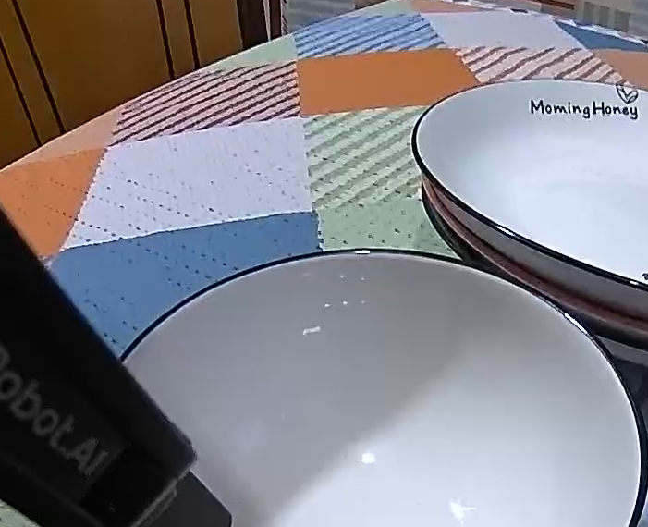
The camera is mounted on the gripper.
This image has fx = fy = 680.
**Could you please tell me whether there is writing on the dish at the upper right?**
Yes, there is.

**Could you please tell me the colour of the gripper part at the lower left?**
It is black.

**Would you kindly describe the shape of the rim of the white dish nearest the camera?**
The rim of the nearest white dish is round.

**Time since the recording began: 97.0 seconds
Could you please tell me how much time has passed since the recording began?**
97.0 seconds

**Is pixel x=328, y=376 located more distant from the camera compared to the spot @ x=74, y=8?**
No

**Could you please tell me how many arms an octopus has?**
An octopus has eight arms.

